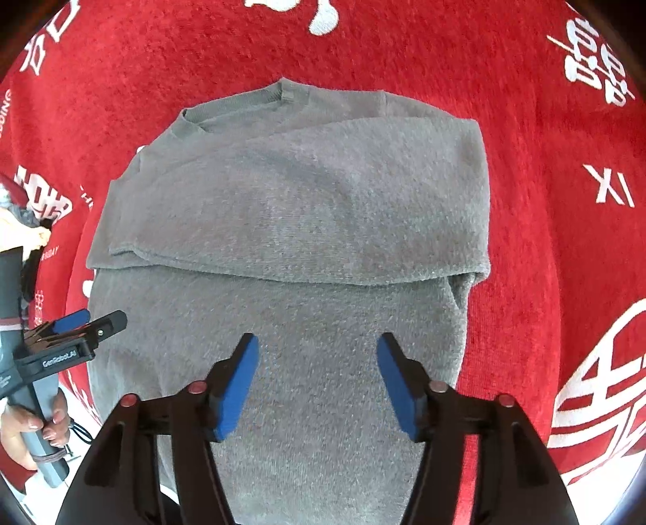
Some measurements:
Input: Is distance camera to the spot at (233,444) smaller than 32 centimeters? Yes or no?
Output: yes
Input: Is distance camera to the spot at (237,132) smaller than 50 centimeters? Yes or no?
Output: yes
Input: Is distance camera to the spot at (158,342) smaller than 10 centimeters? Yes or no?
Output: no
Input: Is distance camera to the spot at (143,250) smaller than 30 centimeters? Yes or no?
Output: yes
